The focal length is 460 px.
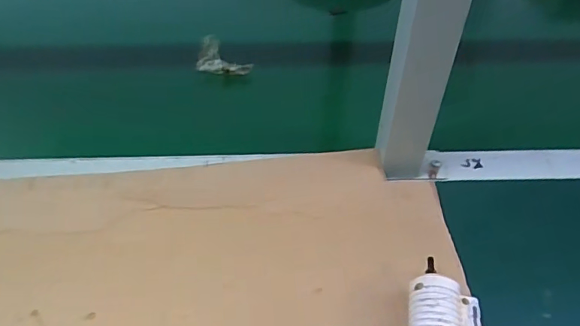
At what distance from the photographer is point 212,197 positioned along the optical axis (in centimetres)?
43.2

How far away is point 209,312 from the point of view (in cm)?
36.0

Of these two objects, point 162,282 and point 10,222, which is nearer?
point 162,282

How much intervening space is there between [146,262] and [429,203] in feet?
0.856

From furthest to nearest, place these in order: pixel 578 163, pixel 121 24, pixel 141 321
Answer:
pixel 121 24
pixel 578 163
pixel 141 321

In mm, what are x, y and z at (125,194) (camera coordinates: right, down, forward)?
(-155, 30, 434)

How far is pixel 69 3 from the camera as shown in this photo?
754 mm

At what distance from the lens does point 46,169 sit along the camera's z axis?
1.558 ft

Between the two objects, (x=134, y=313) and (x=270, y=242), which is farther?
(x=270, y=242)

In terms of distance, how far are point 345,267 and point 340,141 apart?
2.029ft

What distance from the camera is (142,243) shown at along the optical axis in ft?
1.310

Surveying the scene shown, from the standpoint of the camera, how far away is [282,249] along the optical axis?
398mm

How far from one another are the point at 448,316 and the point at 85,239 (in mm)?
304

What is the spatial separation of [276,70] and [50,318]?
0.670m

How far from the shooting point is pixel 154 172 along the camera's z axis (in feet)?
1.475

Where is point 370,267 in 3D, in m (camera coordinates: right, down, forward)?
(0.069, 0.089, 0.393)

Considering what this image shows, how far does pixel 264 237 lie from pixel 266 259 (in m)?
0.022

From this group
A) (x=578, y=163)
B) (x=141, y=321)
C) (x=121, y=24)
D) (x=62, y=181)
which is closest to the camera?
(x=141, y=321)

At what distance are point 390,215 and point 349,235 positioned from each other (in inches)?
1.77

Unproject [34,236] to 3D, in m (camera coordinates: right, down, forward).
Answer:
(-0.223, 0.065, 0.404)

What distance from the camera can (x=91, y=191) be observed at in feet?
1.433

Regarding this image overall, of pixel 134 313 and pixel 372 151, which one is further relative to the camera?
pixel 372 151

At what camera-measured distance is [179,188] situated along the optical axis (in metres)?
0.437
